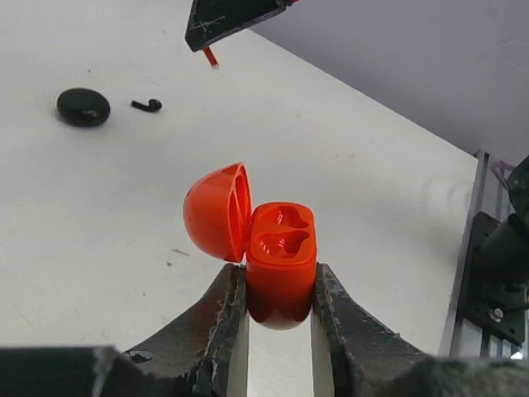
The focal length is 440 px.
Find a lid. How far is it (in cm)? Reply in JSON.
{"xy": [218, 202], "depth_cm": 12.2}
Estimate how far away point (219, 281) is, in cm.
12.3
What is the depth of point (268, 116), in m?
0.569
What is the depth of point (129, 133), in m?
0.449
